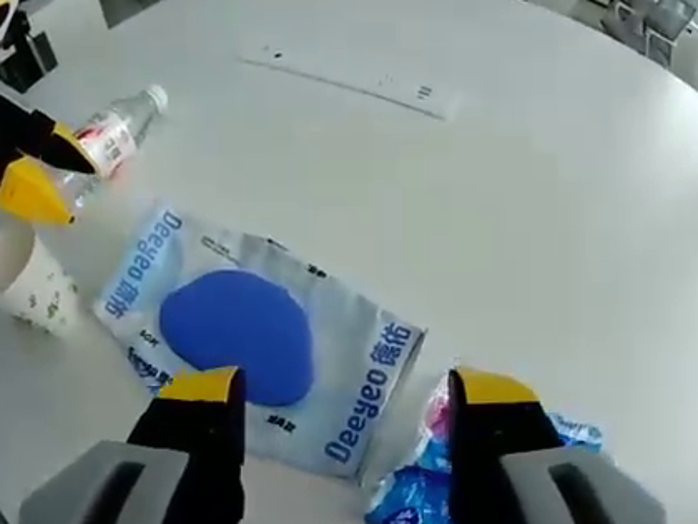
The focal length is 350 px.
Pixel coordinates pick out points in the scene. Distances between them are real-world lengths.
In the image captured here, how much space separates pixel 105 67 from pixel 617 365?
0.760 m

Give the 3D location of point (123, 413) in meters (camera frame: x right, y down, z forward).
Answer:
(-0.149, 0.109, 0.186)

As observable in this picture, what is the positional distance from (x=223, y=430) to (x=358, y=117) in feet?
1.030

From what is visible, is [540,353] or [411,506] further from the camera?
[540,353]

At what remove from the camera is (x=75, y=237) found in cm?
25.2

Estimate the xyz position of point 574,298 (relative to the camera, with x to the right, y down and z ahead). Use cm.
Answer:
(17.3, 3.4, 23.0)

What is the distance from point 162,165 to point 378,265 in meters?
0.225

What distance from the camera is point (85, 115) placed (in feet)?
1.133

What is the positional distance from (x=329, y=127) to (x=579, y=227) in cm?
25.1

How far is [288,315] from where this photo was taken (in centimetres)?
21.5

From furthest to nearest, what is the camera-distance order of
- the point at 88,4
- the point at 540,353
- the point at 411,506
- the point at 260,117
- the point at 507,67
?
the point at 88,4 → the point at 507,67 → the point at 260,117 → the point at 540,353 → the point at 411,506

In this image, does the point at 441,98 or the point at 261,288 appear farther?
the point at 441,98

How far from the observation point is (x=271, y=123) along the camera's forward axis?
32.1 cm

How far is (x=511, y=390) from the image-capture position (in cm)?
9.1

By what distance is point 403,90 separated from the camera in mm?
349

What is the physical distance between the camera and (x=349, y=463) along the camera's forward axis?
0.174 meters

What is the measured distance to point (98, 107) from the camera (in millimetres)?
352

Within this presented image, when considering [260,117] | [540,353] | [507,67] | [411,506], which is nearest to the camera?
[411,506]

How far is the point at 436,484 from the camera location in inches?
6.01

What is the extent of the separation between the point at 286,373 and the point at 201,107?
0.302 meters

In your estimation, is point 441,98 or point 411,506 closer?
point 411,506

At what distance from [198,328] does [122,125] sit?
0.702ft

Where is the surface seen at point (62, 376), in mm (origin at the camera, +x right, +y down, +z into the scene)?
(-215, 98, 191)
